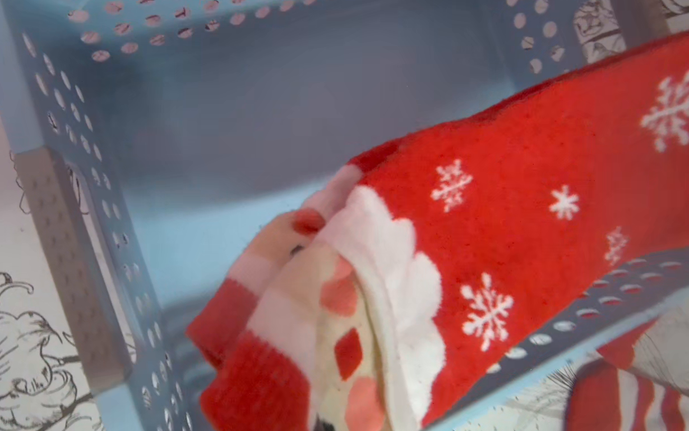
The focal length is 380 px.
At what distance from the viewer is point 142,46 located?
0.184 metres

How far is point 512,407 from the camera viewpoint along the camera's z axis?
0.268m

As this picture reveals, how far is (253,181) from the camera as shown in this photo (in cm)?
21.2

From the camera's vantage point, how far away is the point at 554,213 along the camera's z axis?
152mm

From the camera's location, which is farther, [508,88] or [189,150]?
[508,88]

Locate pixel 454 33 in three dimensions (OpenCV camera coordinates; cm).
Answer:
(7.1, -11.4, 26.5)

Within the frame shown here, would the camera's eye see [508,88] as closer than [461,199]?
No

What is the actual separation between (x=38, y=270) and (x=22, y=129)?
0.097 m

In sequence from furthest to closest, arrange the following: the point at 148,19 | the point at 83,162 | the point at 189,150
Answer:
the point at 189,150, the point at 148,19, the point at 83,162

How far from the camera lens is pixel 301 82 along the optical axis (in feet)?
0.741

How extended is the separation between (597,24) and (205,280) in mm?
259

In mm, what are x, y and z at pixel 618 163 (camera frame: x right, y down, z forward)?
(102, -19, 161)

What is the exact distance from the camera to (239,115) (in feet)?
0.694

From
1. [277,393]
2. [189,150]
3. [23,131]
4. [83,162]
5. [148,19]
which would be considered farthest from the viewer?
[189,150]

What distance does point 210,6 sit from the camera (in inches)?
7.10

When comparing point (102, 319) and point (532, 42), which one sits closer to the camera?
point (102, 319)

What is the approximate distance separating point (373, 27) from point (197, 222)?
0.159 meters

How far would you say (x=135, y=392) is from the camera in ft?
0.407

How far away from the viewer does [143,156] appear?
19.3 centimetres

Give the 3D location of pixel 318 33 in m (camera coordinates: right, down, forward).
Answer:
(-0.018, -0.104, 0.231)

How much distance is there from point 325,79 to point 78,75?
0.443 feet

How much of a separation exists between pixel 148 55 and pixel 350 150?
124mm

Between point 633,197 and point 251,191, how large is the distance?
171 mm
